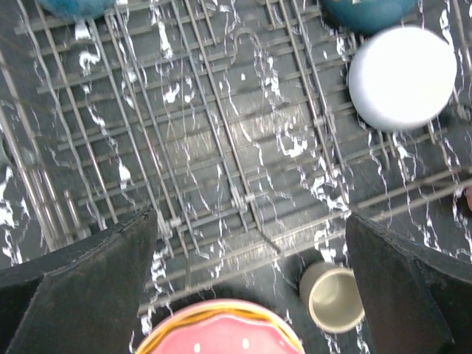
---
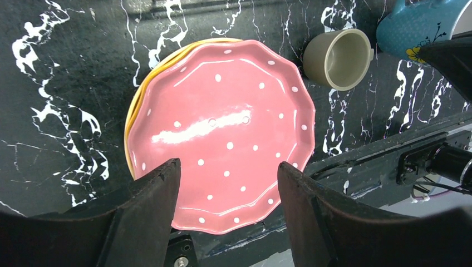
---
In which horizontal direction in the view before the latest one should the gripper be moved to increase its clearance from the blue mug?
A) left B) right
A) left

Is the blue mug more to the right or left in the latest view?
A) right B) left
A) right

